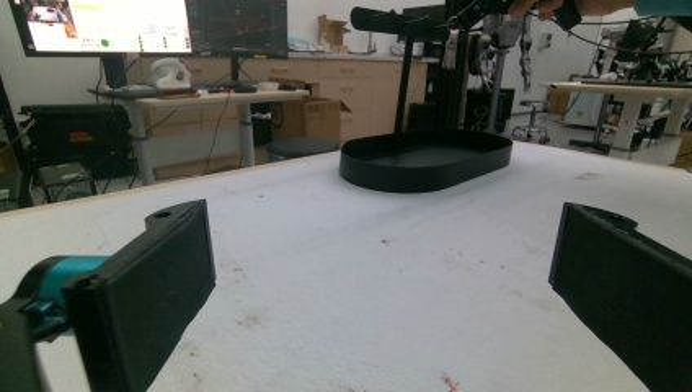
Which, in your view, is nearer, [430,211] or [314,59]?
[430,211]

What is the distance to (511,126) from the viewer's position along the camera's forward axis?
415.9 cm

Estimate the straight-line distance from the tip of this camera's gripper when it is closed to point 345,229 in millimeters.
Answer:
195

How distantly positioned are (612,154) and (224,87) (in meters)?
1.989

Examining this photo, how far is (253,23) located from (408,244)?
184.1 cm

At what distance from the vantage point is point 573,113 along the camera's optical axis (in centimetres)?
453.3

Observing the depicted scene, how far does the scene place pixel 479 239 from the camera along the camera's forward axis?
0.294 metres

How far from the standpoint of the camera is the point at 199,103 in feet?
4.495

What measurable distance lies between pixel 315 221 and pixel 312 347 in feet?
0.496

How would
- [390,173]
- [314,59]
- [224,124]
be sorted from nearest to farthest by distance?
[390,173] < [224,124] < [314,59]

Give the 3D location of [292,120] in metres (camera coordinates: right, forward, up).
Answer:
(-0.338, 2.247, 0.481)

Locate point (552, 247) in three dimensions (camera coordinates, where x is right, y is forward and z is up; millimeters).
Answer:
(166, 283, -41)

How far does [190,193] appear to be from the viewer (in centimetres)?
37.9

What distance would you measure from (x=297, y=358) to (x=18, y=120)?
3.063 m

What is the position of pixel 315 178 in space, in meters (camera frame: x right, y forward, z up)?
(-0.037, 0.433, 0.021)

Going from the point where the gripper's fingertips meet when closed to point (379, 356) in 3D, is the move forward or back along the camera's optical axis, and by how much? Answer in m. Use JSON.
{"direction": "forward", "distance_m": 0.061}

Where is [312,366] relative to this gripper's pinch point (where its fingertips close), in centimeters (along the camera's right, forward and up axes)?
(-2.6, 5.4, -7.4)

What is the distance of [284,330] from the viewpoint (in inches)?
7.47

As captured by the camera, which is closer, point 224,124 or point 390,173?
point 390,173

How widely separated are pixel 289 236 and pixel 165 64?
64.74 inches

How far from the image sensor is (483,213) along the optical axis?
0.346 metres

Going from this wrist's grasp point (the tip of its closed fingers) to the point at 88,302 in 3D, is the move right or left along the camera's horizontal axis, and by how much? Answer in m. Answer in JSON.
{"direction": "left", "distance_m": 0.047}

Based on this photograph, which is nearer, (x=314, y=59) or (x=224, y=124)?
(x=224, y=124)

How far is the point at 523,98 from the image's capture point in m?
4.420

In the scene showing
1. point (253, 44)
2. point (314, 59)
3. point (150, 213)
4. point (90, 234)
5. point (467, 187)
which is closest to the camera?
point (90, 234)

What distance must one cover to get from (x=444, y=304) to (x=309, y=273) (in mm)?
90

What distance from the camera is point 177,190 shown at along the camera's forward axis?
15.27 inches
